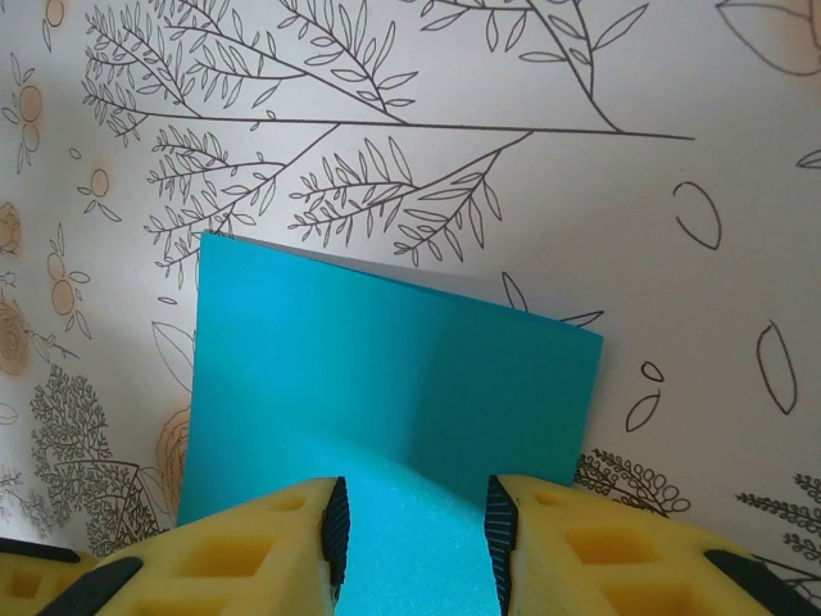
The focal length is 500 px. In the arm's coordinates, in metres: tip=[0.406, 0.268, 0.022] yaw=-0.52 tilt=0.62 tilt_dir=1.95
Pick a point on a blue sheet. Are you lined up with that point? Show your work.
Blue sheet: at (408, 390)
Going straight down, the gripper lands at: (437, 484)
Error right in the image: about -0.005 m
Error up in the image: about 0.019 m
Image right, in the arm's axes = (cos(yaw), sin(yaw)) = (cos(-0.52), sin(-0.52)) = (0.868, -0.497)
Image up, in the arm's axes = (-sin(yaw), cos(yaw)) = (0.497, 0.868)
Move = error right * image right + error up * image up = -0.005 * (0.868, -0.497) + 0.019 * (0.497, 0.868) = (0.005, 0.019) m
Target = tip + move = (0.406, 0.268) + (0.005, 0.019) = (0.411, 0.287) m
Length of the move = sqrt(0.005^2 + 0.019^2) = 0.01965 m
Lined up (within 0.02 m)? 0.01965 < 0.02, so yes
